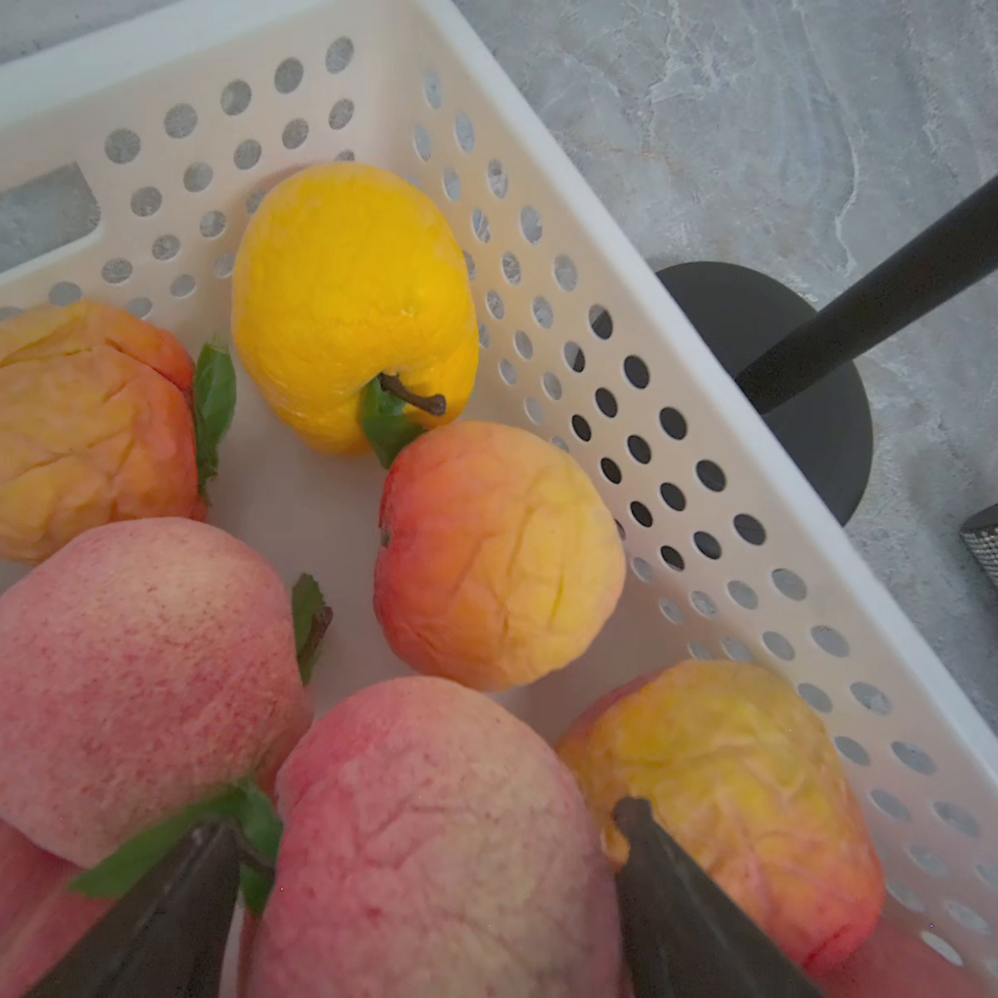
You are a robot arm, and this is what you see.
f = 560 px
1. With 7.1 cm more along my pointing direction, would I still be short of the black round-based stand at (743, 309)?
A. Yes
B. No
A
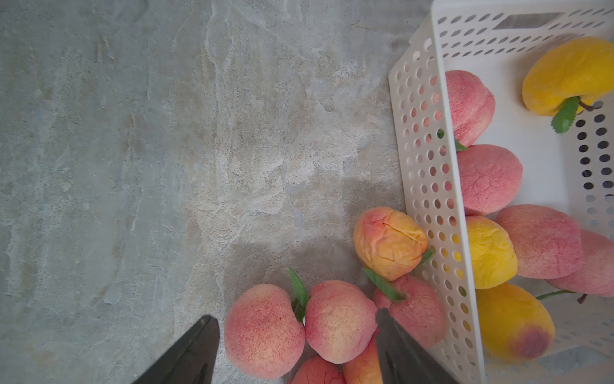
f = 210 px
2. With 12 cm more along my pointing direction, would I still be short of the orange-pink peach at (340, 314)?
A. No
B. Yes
A
